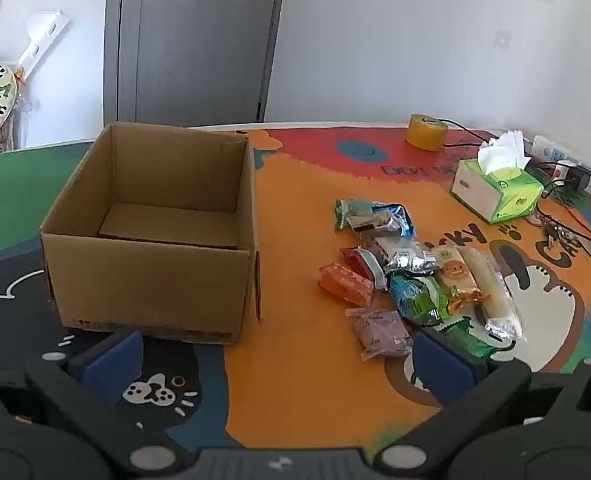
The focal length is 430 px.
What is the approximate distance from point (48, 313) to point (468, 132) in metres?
0.94

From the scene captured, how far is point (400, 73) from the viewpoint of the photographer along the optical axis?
134.2cm

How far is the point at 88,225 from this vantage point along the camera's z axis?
36.0 cm

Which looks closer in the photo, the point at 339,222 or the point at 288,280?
the point at 288,280

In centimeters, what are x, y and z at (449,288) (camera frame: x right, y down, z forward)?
(15.6, 4.9, 41.2)

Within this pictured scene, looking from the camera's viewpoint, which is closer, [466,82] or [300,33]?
[466,82]

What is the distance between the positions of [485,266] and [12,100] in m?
1.67

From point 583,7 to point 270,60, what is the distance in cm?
164.3

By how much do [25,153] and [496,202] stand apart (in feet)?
2.25

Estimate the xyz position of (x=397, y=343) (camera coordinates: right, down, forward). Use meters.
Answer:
(0.084, 0.085, 0.338)

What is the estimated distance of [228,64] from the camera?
2.02 metres

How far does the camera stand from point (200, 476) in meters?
0.06

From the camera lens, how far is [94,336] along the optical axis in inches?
12.29

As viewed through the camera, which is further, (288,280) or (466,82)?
(466,82)

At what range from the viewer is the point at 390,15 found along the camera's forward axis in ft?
4.32

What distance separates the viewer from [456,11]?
1.07 meters

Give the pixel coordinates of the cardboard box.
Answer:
(150, 238)

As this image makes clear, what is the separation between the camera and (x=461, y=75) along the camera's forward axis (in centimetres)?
112.1
